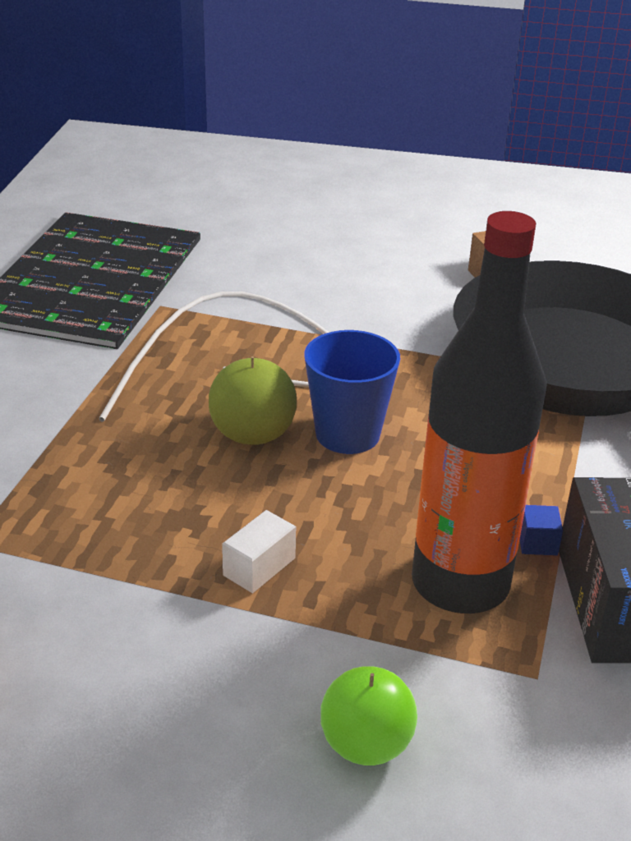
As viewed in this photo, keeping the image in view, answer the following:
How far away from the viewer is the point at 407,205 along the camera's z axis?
1.40 metres

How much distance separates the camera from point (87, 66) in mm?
1993

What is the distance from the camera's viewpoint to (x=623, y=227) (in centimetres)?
137.3

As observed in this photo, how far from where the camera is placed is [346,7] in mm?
4992

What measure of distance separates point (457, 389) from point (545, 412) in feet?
1.10

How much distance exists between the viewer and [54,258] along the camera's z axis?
1.25m

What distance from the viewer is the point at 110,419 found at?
1034 mm

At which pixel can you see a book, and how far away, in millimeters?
(90, 278), 1219 millimeters

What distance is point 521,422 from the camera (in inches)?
29.63

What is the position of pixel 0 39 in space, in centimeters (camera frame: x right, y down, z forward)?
(-54.6, -66.1, 199.2)

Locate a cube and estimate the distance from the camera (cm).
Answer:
[541, 530], 88.9 cm

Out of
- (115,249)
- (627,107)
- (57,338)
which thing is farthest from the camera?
(627,107)

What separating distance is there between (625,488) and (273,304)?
1.548 ft

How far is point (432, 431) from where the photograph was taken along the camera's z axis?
2.571 ft

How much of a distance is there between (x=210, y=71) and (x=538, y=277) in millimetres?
3370

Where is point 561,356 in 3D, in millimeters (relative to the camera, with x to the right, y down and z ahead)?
(242, -63, 1130)

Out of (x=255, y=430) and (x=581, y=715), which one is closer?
(x=581, y=715)

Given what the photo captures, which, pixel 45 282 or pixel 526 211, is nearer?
pixel 45 282

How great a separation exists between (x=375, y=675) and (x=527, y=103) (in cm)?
162.2
